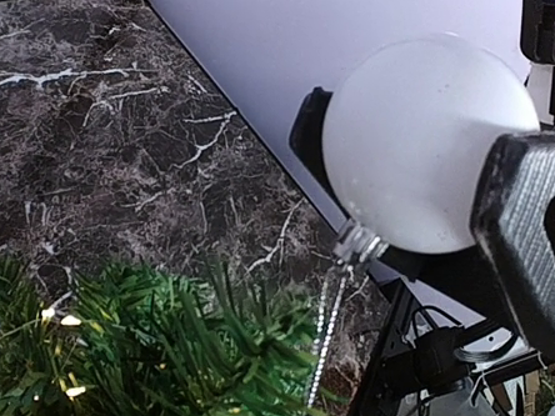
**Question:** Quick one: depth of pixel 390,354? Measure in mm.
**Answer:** 612 millimeters.

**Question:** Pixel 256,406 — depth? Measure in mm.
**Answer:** 107 millimeters.

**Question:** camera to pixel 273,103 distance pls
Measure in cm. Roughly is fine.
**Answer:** 72 centimeters.

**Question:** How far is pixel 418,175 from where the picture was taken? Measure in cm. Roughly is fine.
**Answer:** 8 centimeters.

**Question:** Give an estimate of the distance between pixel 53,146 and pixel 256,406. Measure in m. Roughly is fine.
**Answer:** 0.40 meters.

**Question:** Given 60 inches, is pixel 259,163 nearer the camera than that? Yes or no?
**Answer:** Yes.

